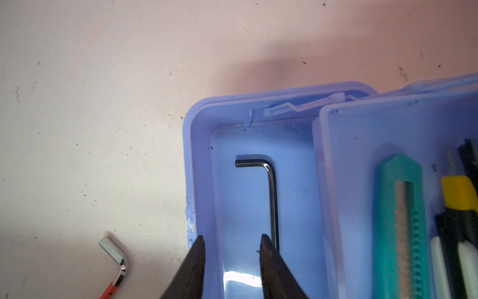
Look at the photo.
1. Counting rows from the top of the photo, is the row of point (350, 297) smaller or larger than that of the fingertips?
Larger
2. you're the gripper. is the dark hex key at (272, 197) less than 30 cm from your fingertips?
Yes
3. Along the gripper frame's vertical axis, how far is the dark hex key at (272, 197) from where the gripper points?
4.6 cm down
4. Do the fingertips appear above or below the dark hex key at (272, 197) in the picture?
Below
